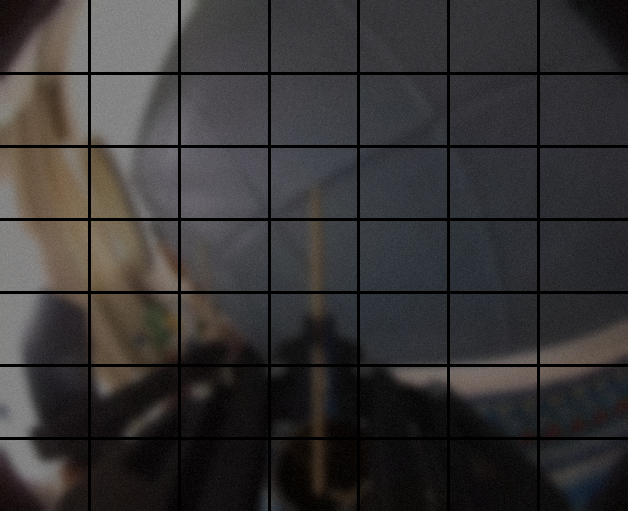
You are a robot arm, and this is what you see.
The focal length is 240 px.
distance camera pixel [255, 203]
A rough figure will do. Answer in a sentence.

Pixel [255, 203] lies at roughly 11 inches from the camera.

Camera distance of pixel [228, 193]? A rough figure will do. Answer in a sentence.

From the look of it, pixel [228, 193] is 12 inches from the camera.

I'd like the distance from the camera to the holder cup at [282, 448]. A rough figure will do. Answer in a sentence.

The holder cup at [282, 448] lies at roughly 7 inches from the camera.

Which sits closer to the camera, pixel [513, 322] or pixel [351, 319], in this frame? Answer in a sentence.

Of pixel [513, 322] and pixel [351, 319], the one in front from the camera's view is pixel [513, 322].

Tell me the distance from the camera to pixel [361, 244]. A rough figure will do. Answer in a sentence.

Along the camera's viewing axis, pixel [361, 244] is 10 inches out.

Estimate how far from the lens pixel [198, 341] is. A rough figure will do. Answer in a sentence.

From the look of it, pixel [198, 341] is 25 inches from the camera.

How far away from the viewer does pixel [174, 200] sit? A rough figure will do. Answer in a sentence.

Relative to the camera, pixel [174, 200] sits at a depth of 15 inches.

